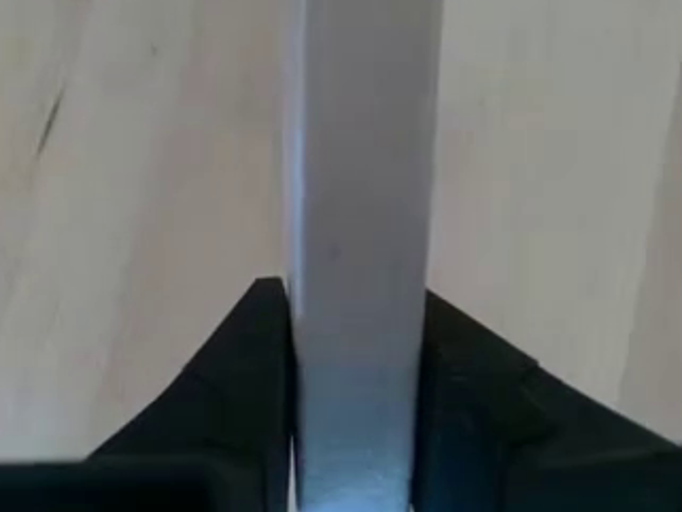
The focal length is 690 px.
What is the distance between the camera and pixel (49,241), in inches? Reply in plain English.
Looking through the camera, pixel (49,241) is about 10.8 in away.
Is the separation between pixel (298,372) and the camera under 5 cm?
No.
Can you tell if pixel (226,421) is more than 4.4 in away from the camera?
No.
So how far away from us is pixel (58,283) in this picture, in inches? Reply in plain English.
Pixel (58,283) appears at a camera distance of 10.8 in.
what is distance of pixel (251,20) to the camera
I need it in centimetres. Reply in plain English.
The distance from the camera to pixel (251,20) is 27.5 cm.
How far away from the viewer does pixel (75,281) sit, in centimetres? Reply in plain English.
Pixel (75,281) lies at roughly 27.3 cm from the camera.
